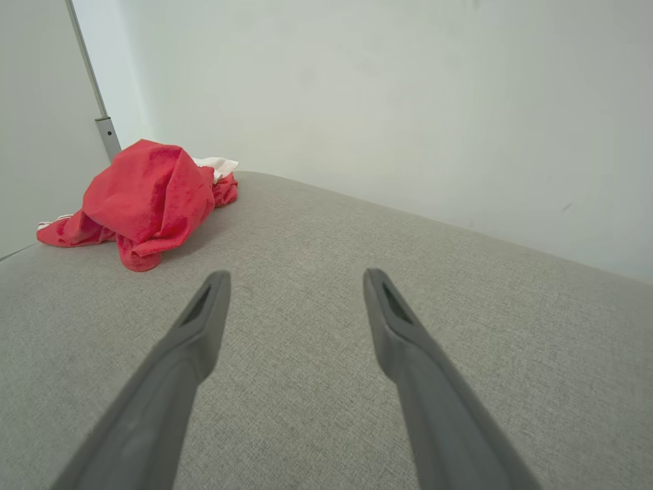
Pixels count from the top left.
(1) What's the depth to the surface at x=438, y=154?
A: 82.1 centimeters
B: 56.4 centimeters
Solution: B
(2) whats closer to the camera the surface at x=49, y=365 or the garment located at x=145, y=197
A: the garment located at x=145, y=197
B: the surface at x=49, y=365
Solution: B
(3) what depth is the surface at x=333, y=307 at
A: 15.6 centimeters
B: 27.4 centimeters
Solution: B
(4) Is the surface at x=427, y=303 nearer the camera than the surface at x=160, y=254 is?
A: No
B: Yes
Solution: B
(5) How far does the camera sit from the surface at x=601, y=228?
A: 343.7 centimeters
B: 46.8 centimeters
C: 91.0 centimeters
D: 176.8 centimeters
Solution: B
